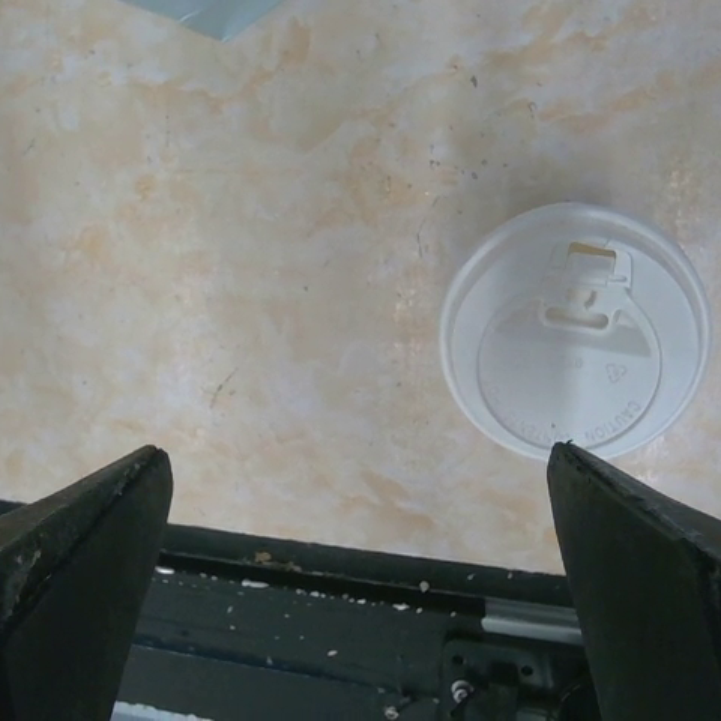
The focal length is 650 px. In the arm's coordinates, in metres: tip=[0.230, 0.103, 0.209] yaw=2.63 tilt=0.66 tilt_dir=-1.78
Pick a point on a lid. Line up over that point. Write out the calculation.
Lid: at (576, 316)
Going straight down, the gripper lands at: (451, 313)
Gap right in the image ≈ 0.052 m
Gap up in the image ≈ 0.021 m
Image right, in the arm's axes = (cos(yaw), sin(yaw)) = (cos(2.63), sin(2.63)) = (-0.872, 0.490)
Image up, in the arm's axes = (-sin(yaw), cos(yaw)) = (-0.490, -0.872)
Move = gap right × image right + gap up × image up = 0.052 × (-0.872, 0.490) + 0.021 × (-0.490, -0.872) = (-0.056, 0.007) m
Target = tip + move = (0.230, 0.103) + (-0.056, 0.007) = (0.174, 0.110) m
Distance to move = √((-0.056)² + 0.007²) = 0.056 m
Lined up to begin with (within 0.02 m)? 0.056 ≥ 0.02, so no
